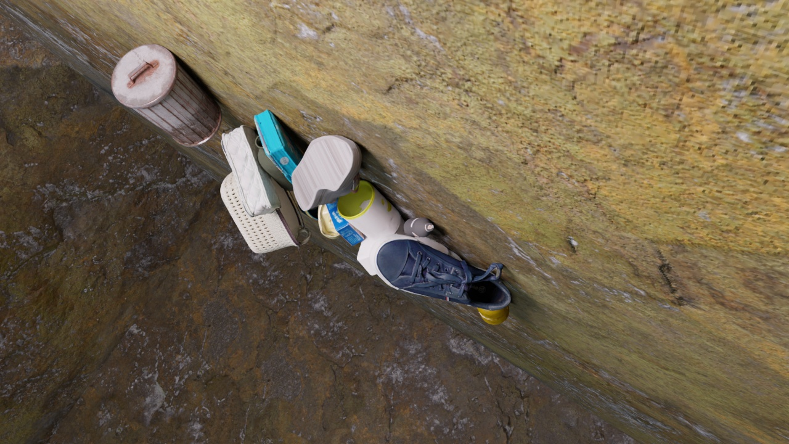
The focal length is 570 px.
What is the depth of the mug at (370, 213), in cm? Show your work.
Edge pixels: (349, 192), (391, 234)
True size parallel to the image plane ~ 11.3 cm
Size in pixels = sqrt((391 - 349)**2 + (234 - 192)**2) = 59 px
Depth = focal length * true size / size in pixels = 570 * 11.3 / 59 = 109.2 cm
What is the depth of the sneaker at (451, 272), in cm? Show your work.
Edge pixels: (376, 256), (510, 293)
True size parallel to the image plane ~ 26.0 cm
Size in pixels = sqrt((510 - 376)**2 + (293 - 256)**2) = 139 px
Depth = focal length * true size / size in pixels = 570 * 26.0 / 139 = 106.6 cm
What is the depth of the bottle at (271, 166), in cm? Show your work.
Edge pixels: (255, 139), (290, 190)
True size parallel to the image plane ~ 13.4 cm
Size in pixels = sqrt((290 - 255)**2 + (190 - 139)**2) = 62 px
Depth = focal length * true size / size in pixels = 570 * 13.4 / 62 = 123.2 cm
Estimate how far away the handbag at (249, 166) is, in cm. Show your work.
Edge pixels: (235, 128), (266, 214)
True size parallel to the image plane ~ 19.9 cm
Size in pixels = sqrt((266 - 235)**2 + (214 - 128)**2) = 91 px
Depth = focal length * true size / size in pixels = 570 * 19.9 / 91 = 124.6 cm
